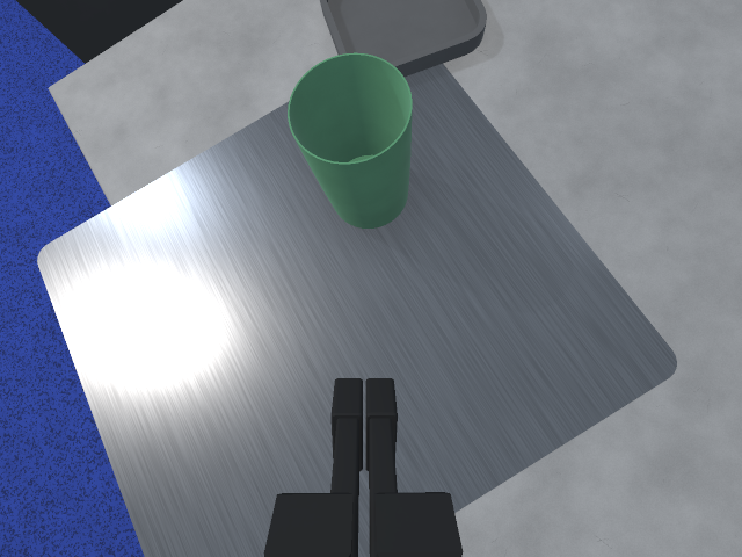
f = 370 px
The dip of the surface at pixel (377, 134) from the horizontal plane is 88°.
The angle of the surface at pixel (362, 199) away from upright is 1°.
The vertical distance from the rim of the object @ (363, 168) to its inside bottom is 0.10 m.
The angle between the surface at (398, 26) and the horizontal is 0°.
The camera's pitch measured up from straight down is 14°.
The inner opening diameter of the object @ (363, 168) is 0.07 m.
